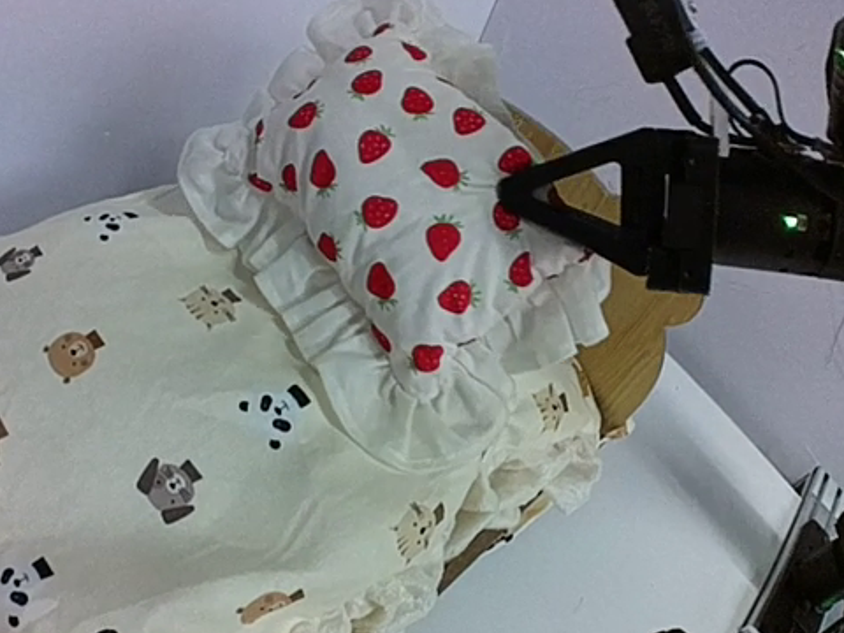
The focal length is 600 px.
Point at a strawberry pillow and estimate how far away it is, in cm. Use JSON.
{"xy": [350, 189], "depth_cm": 28.4}
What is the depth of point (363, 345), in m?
0.310
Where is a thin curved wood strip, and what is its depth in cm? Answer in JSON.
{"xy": [625, 364], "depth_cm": 40.6}
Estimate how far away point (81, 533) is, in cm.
23.0
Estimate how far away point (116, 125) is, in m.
0.539
